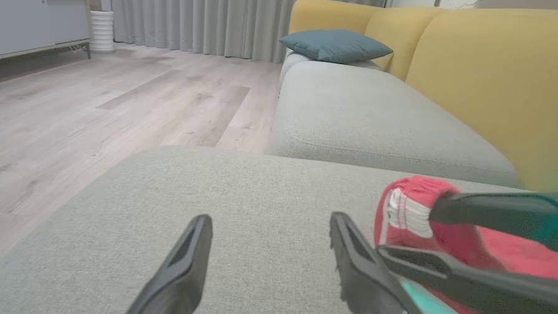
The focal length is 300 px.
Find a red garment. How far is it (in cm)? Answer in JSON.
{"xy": [516, 260], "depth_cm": 25.6}
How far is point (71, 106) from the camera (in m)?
1.598
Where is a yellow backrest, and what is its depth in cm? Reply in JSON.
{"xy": [530, 71], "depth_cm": 72.2}
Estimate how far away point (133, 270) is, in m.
0.257
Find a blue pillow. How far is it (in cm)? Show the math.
Position in the image: (339, 45)
Edges: (286, 46), (387, 46)
Apparent size = 387 - 286 = 101 px
Physical size ~ 56.4 cm
Depth = focal length * physical size / apparent size = 300 * 56.4 / 101 = 167.5 cm
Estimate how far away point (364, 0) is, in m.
3.183
